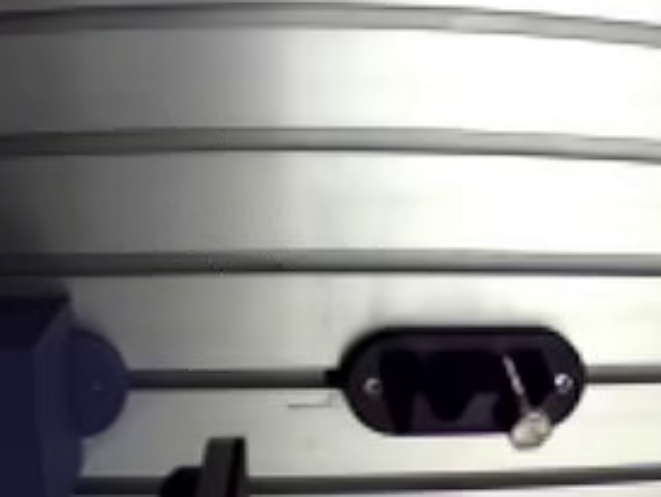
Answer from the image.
Question: how wide would u say the black cradle is
A) 15 cm B) 2 cm C) 4 cm D) 8 cm
Answer: C

Question: How long is it, the black cradle?
A) 23 cm B) 11 cm
Answer: B

Question: Looking at this photo, is the black cradle or the blue block farther from where the picture was taken?
A) the black cradle B) the blue block
Answer: A

